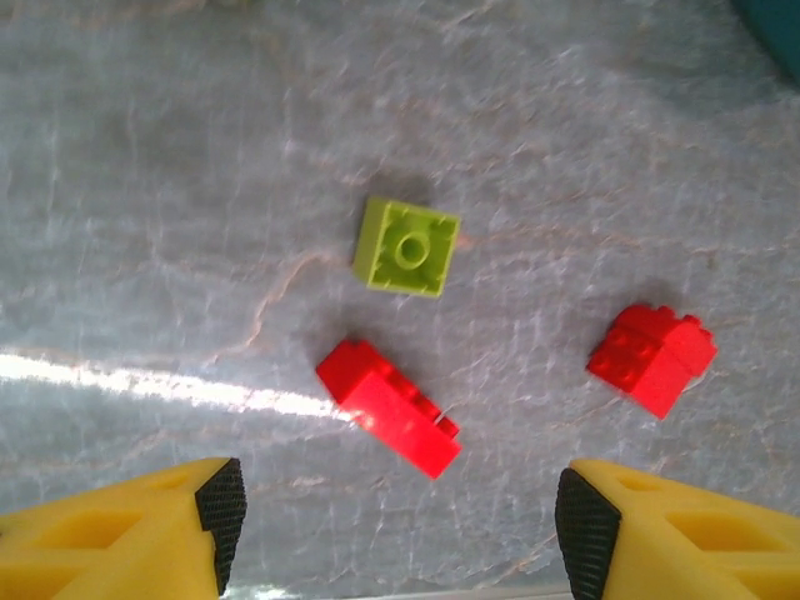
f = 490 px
For a vector drawn from the lime brick located at <406, 245> to the chunky red brick located at <650, 358> in image coordinates, does its horizontal component point right or left?
(A) left
(B) right
(B) right
Suppose the chunky red brick located at <650, 358> was accidentally set down in the long red brick located at <385, 408>'s spot. To return it, should it go left or right in this view?
(A) left
(B) right
(B) right
Working up from the photo's lower edge, would the long red brick located at <385, 408> be met sooner than the lime brick located at <406, 245>?
(A) no
(B) yes
(B) yes
